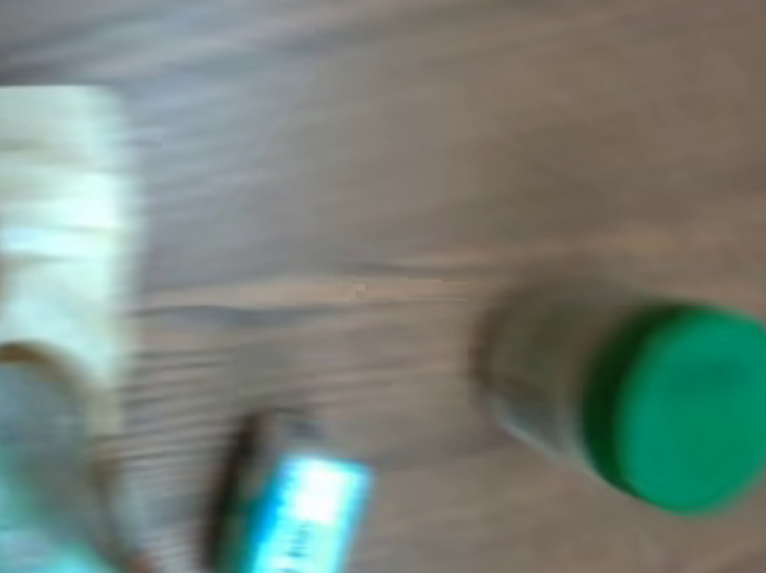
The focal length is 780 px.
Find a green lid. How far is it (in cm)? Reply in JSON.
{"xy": [683, 411], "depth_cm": 23.2}
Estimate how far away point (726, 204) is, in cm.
32.9
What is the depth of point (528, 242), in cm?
30.0
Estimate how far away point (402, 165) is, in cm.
27.6
